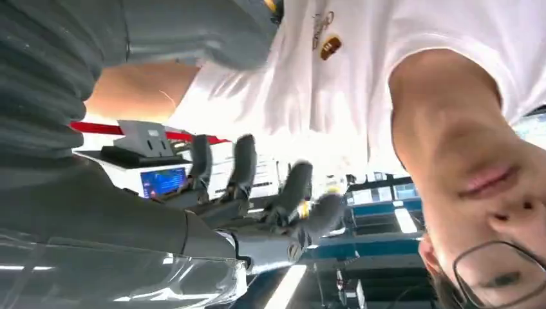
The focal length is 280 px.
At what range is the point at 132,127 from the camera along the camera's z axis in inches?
49.49

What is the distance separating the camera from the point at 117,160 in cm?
118.7
